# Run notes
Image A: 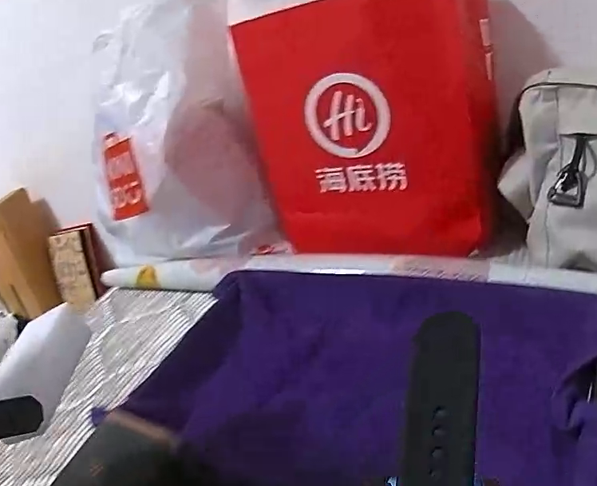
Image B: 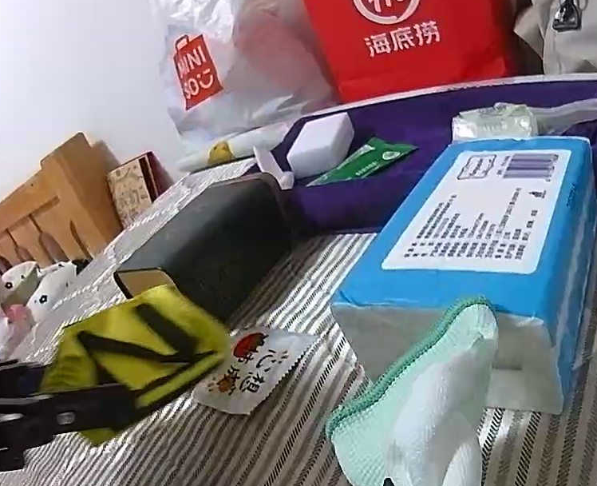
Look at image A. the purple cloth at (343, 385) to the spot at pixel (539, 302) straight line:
160 millimeters
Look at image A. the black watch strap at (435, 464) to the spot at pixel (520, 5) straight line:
480 millimeters
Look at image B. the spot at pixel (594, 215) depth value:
239 millimeters
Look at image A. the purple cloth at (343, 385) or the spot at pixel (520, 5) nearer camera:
the purple cloth at (343, 385)
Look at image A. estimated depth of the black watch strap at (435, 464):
103 millimeters
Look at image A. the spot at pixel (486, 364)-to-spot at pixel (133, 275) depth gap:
288 millimeters
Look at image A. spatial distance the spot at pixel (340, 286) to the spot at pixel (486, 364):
148 millimeters
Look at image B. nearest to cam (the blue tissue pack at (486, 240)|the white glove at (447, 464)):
the white glove
